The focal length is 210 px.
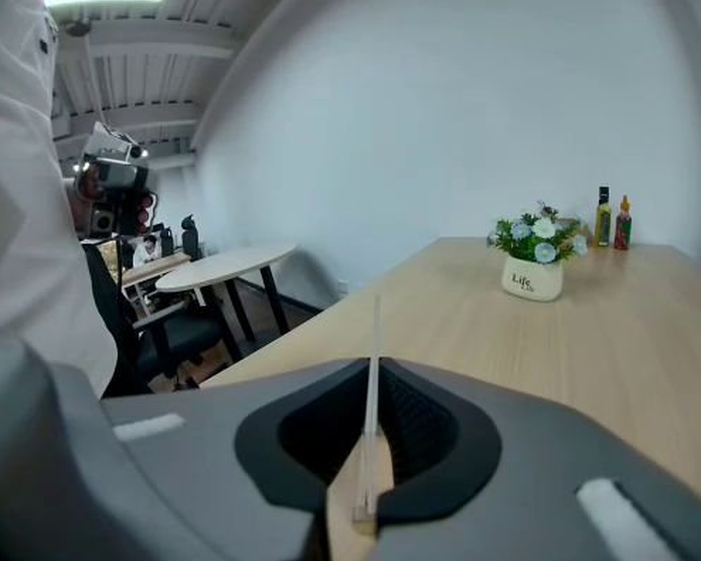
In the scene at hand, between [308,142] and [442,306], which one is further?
[308,142]

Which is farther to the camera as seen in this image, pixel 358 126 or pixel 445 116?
pixel 358 126

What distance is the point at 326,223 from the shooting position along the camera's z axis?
1465mm

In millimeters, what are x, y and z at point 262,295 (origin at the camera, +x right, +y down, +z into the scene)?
(-1178, 212, 2811)

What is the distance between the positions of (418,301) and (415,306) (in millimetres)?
23

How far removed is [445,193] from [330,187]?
2.483 ft

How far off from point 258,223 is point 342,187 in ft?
4.307

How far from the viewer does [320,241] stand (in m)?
1.582

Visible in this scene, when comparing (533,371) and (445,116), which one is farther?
(445,116)

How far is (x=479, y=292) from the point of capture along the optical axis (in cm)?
42.4

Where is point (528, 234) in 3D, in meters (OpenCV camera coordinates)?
(0.325, -0.077, 0.306)

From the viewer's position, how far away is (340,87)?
94.9 cm

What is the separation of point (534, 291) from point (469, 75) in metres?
0.883

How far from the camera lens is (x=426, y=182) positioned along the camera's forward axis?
88.5cm

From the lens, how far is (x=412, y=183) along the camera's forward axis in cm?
93.6

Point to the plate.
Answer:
(374, 320)

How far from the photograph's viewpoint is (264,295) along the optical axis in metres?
2.798

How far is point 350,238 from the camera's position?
53.76 inches
